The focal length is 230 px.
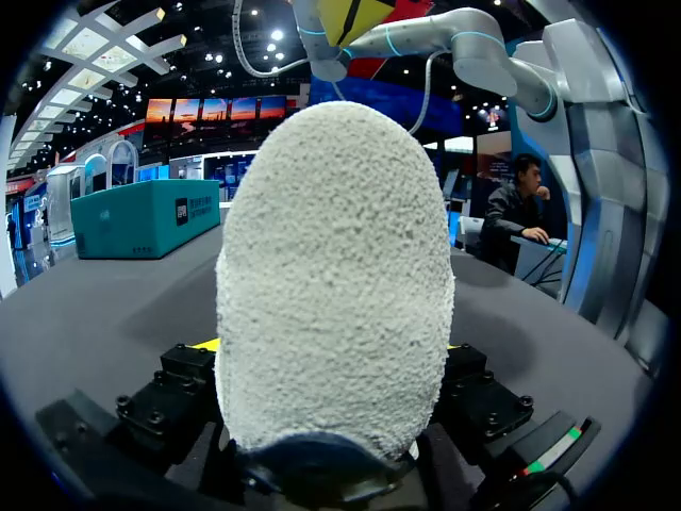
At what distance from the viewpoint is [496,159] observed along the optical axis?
3416 mm

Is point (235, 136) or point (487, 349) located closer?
point (487, 349)

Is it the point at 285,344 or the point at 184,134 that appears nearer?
the point at 285,344

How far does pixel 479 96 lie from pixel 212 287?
5.79 metres

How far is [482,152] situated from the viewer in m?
3.69

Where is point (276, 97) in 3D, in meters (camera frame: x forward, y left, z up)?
(4.329, 1.379, 3.788)

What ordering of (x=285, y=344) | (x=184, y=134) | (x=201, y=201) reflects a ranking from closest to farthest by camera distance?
(x=285, y=344)
(x=201, y=201)
(x=184, y=134)

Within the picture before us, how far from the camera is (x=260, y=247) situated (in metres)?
0.05

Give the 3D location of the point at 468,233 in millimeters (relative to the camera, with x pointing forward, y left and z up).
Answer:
(1551, -1071, 169)

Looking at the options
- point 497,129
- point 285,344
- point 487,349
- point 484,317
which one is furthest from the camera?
point 497,129

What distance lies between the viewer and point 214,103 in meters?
3.90

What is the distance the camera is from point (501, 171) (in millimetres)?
3360

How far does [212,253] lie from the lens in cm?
36.1

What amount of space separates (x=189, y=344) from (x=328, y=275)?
0.16 metres

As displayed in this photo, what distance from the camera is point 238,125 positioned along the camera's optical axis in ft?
14.09

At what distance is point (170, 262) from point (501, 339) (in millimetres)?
455

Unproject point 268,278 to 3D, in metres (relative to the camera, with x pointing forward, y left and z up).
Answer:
(0.048, 0.014, -0.005)

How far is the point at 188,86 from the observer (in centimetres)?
337.6

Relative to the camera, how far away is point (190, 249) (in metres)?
0.38

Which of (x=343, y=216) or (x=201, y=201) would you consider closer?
(x=343, y=216)

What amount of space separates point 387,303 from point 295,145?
43 millimetres

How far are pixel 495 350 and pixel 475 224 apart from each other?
1.75 m

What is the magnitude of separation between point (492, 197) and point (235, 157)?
515.0 centimetres
